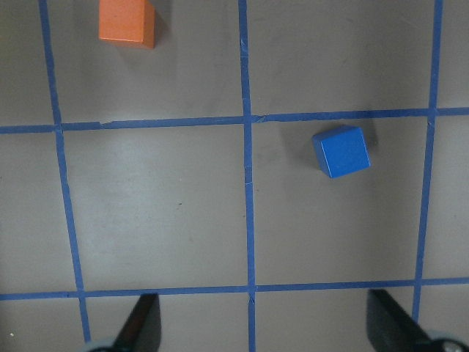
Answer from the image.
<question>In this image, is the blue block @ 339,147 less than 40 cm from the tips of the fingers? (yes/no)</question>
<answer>Yes</answer>
